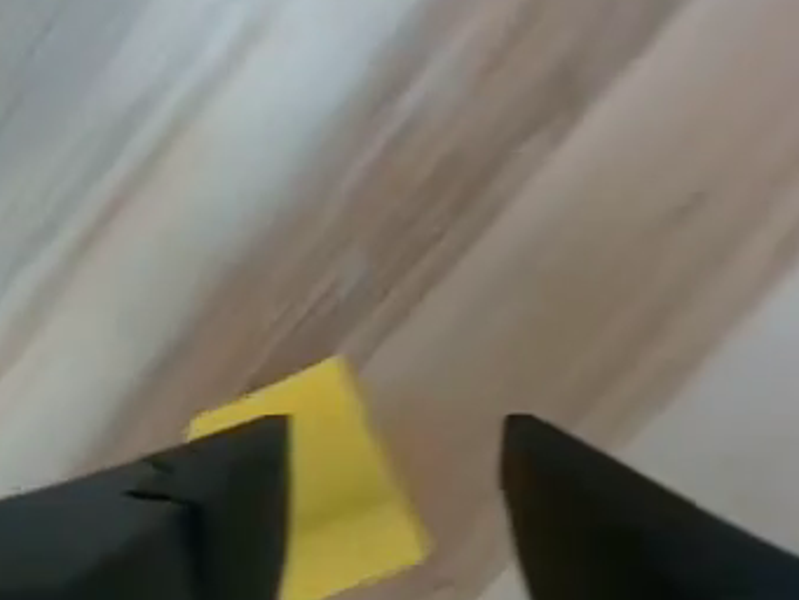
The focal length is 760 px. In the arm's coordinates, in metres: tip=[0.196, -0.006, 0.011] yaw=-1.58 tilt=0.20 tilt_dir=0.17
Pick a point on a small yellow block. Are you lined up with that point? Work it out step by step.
Small yellow block: at (317, 486)
Spot straight below the gripper: (389, 391)
Error right in the image ≈ -0.012 m
Error up in the image ≈ -0.007 m
Image right, in the arm's axes = (cos(yaw), sin(yaw)) = (cos(-1.58), sin(-1.58)) = (-0.009, -1.000)
Image up, in the arm's axes = (-sin(yaw), cos(yaw)) = (1.000, -0.009)
Move = error right × image right + error up × image up = -0.012 × (-0.009, -1.000) + (-0.007) × (1.000, -0.009) = (-0.007, 0.012) m
Target = tip + move = (0.196, -0.006) + (-0.007, 0.012) = (0.189, 0.006) m
Distance to move = √((-0.007)² + 0.012²) = 0.014 m
Lined up (within 0.02 m)? 0.014 < 0.02, so yes
